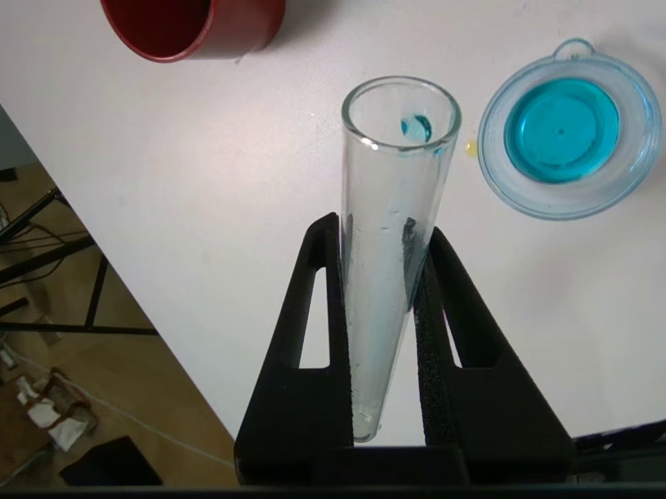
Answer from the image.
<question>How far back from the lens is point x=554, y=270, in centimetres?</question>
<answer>30.4</answer>
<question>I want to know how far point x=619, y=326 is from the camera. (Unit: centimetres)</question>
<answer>30.1</answer>
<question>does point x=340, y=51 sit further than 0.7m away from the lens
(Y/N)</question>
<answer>N.</answer>
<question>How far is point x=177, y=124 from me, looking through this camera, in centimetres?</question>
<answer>37.6</answer>
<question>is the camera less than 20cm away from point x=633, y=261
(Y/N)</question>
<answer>N.</answer>
